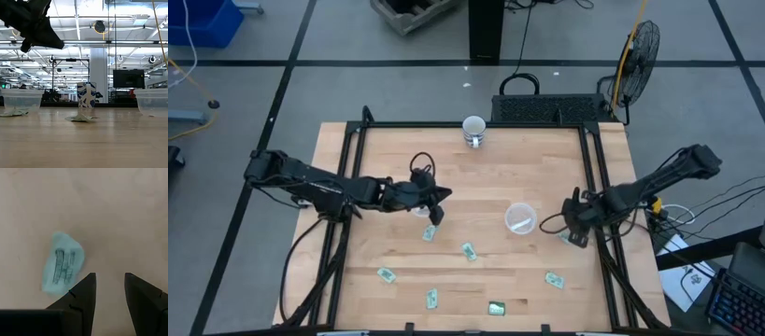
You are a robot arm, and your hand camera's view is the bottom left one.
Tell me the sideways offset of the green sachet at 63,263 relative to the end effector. 40 millimeters left
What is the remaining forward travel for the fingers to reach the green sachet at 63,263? 31 millimeters
